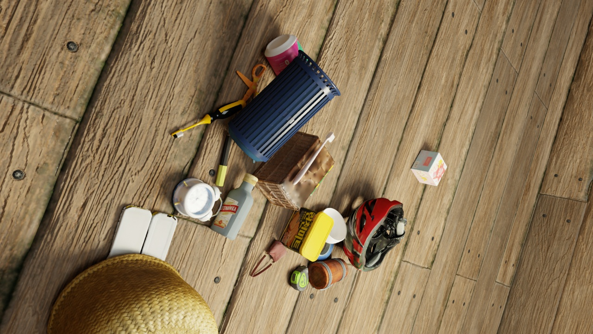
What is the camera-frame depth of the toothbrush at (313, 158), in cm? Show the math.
Edges: (333, 133), (293, 184)
Real span across the view ≈ 16.4 cm
Apparent span = √((333 − 293)² + (184 − 133)²) = 65 px
Focal length ≈ 430 px
Depth = focal length × real span ÷ apparent span = 430 × 16.4 ÷ 65 = 108.5 cm
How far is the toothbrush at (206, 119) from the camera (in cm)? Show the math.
Edges: (170, 134), (245, 103)
Real span across the view ≈ 18.7 cm
Apparent span = √((245 − 170)² + (134 − 103)²) = 81 px
Depth = focal length × real span ÷ apparent span = 430 × 18.7 ÷ 81 = 99.3 cm
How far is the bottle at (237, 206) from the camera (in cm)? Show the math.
Edges: (253, 175), (221, 235)
Real span across the view ≈ 16.5 cm
Apparent span = √((253 − 221)² + (235 − 175)²) = 68 px
Depth = focal length × real span ÷ apparent span = 430 × 16.5 ÷ 68 = 104.3 cm
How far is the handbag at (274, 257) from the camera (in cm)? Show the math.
Edges: (281, 242), (253, 277)
Real span across the view ≈ 12.3 cm
Apparent span = √((281 − 253)² + (277 − 242)²) = 45 px
Depth = focal length × real span ÷ apparent span = 430 × 12.3 ÷ 45 = 117.5 cm
